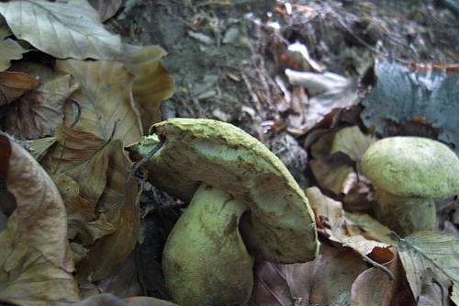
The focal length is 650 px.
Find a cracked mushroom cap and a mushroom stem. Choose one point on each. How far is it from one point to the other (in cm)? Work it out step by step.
Cracked mushroom cap: at (241, 179), depth ≈ 28.1 cm
Mushroom stem: at (209, 255), depth ≈ 30.2 cm
Difference in the image plane ≈ 3.8 cm
Depth difference = 30.2 - 28.1 = 2.1 cm
Distance = sqrt(difference in the image plane^2 + depth difference^2) = sqrt(3.8^2 + 2.1^2) = 4.3 cm
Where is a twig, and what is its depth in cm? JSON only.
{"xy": [145, 159], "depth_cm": 28.7}
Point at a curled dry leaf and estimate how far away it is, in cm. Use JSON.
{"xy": [96, 198], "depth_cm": 29.6}
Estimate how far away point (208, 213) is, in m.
0.31
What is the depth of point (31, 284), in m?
0.24
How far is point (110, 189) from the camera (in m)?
0.30
